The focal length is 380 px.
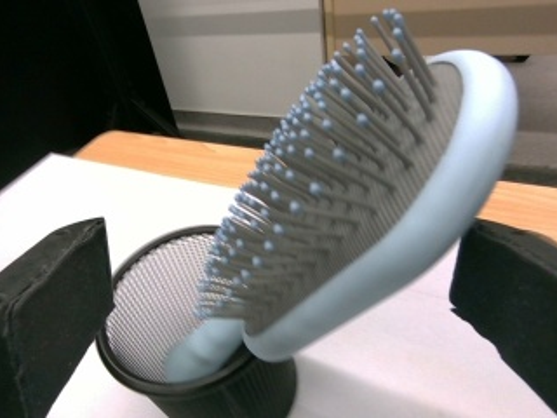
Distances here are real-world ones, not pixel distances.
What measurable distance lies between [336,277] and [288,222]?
2.1 cm

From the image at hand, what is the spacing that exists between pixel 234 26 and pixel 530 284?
144.4 cm

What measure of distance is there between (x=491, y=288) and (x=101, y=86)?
1.542 metres

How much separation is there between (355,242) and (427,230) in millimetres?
16

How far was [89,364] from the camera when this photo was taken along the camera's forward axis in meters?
0.257

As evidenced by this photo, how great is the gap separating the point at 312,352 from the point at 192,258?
0.103 meters

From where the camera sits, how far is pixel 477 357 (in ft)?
0.761

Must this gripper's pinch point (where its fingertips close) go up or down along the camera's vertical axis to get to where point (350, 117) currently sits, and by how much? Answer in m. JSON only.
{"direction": "up", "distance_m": 0.023}

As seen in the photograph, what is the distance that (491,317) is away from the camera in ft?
0.283

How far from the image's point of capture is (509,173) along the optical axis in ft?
4.103

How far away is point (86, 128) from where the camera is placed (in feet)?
4.517

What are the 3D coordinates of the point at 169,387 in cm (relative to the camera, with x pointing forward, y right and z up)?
(14.3, -4.2, -6.9)

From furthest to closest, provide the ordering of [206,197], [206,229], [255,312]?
[206,197], [206,229], [255,312]

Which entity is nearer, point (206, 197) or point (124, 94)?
point (206, 197)

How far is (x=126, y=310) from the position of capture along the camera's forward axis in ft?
0.603

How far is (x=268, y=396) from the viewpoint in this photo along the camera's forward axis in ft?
0.616

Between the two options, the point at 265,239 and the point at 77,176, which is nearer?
the point at 265,239

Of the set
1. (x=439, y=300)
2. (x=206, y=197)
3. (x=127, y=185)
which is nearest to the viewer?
(x=439, y=300)

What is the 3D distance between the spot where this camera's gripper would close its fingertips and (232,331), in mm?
59

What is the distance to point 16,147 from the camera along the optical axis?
1196mm

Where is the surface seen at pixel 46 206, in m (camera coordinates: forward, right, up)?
(0.407, -0.264, 0.003)

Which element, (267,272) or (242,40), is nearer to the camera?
(267,272)

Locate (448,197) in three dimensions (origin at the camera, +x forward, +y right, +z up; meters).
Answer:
(0.074, 0.032, 0.002)

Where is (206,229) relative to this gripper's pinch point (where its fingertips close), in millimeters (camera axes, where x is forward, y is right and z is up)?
(89, -38, -4)

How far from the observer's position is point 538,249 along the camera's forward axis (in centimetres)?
7.9

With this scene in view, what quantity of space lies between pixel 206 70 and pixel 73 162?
1152mm

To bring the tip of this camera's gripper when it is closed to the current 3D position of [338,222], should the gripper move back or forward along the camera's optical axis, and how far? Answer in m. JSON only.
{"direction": "back", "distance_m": 0.025}
